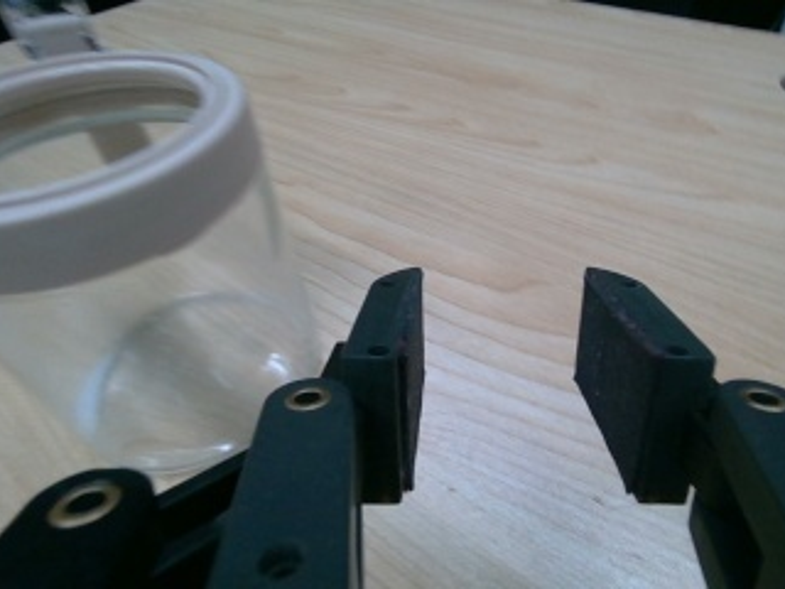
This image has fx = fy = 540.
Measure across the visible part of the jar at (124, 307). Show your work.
Actual size ≈ 11.5 cm
Endpoints: (51, 61), (173, 470)
Size in the image = √((173 - 51)² + (470 - 61)²) = 427 px
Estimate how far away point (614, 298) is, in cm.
9.3
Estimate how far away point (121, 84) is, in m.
0.141
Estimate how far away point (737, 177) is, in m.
0.257
